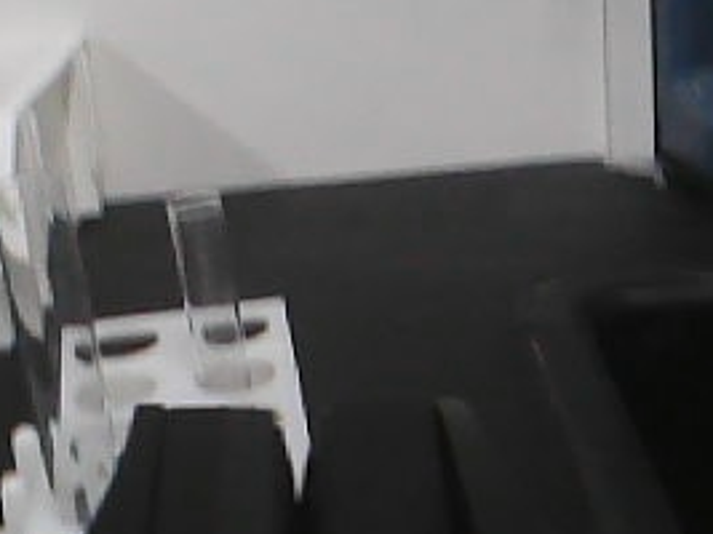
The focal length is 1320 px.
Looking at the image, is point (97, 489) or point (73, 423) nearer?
point (73, 423)

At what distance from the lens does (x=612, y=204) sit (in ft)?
2.405

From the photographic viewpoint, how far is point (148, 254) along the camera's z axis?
73.3 centimetres

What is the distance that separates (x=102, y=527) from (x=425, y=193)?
68.8 cm

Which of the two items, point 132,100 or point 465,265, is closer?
point 465,265

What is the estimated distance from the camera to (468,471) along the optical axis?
0.105 metres

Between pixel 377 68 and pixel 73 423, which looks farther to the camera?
pixel 377 68

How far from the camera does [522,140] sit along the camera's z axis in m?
0.812

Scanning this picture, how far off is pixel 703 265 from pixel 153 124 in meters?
0.342

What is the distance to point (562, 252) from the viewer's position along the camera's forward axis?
26.85 inches

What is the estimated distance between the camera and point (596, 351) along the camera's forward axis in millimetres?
579

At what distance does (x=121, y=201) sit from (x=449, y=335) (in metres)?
0.290

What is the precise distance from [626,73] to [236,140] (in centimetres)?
23.8

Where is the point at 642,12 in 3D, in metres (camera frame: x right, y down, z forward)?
(0.166, -0.149, 0.769)

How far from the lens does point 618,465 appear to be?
493 mm

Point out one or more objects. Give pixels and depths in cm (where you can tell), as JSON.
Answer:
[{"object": "taller tube", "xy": [41, 273], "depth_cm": 29.6}, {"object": "shorter tube", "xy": [201, 254], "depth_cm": 36.0}, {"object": "rack", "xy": [244, 353]}]

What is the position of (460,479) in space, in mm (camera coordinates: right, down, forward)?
(8, 16, 104)

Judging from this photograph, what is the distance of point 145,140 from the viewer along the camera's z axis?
80.9 centimetres
